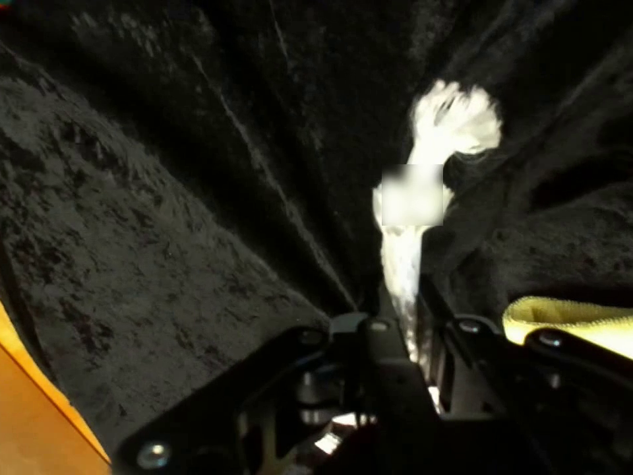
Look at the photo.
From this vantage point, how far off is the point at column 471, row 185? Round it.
22 cm
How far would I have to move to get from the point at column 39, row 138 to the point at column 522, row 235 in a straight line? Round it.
31 cm
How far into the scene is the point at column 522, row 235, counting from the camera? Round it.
23 cm
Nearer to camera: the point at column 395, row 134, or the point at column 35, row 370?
The point at column 395, row 134
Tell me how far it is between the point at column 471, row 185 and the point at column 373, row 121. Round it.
6 cm
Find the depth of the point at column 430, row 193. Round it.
15 cm
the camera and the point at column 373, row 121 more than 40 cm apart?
No
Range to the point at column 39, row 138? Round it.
33 cm
